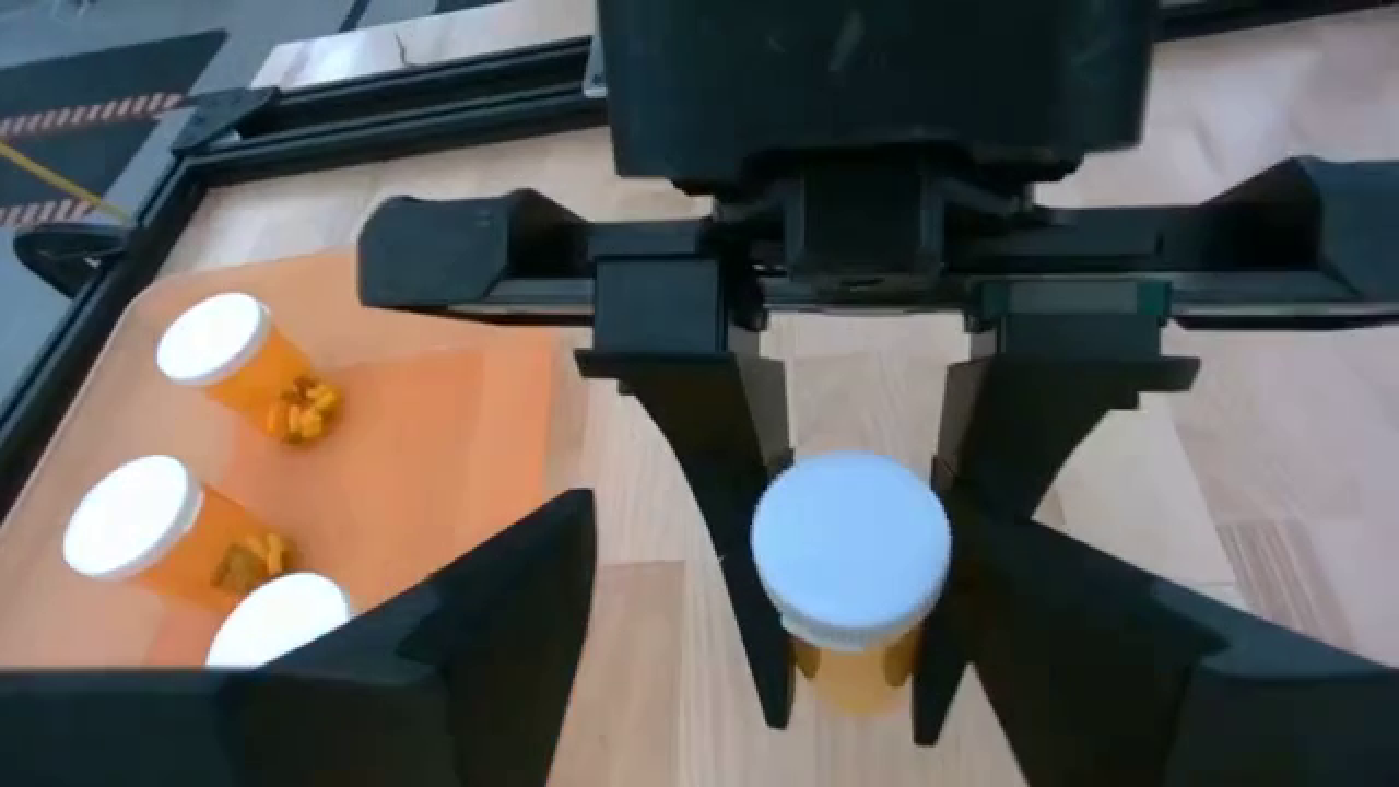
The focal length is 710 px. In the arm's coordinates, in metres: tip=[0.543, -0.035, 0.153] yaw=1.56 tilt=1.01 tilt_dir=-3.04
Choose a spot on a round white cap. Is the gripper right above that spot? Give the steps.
Round white cap: at (853, 536)
Going straight down, the gripper lands at: (770, 523)
Error right in the image ~ 0.011 m
Error up in the image ~ -0.009 m
Image right, in the arm's axes = (cos(yaw), sin(yaw)) = (cos(1.56), sin(1.56)) = (0.011, 1.000)
Image up, in the arm's axes = (-sin(yaw), cos(yaw)) = (-1.000, 0.011)
Move = error right * image right + error up * image up = 0.011 * (0.011, 1.000) + (-0.009) * (-1.000, 0.011) = (0.009, 0.011) m
New position = tip + move = (0.543, -0.035) + (0.009, 0.011) = (0.552, -0.024) m
Distance to move = sqrt(0.009**2 + 0.011**2) = 0.014 m
Lined up (within 0.02 m)? 0.014 < 0.02, so yes
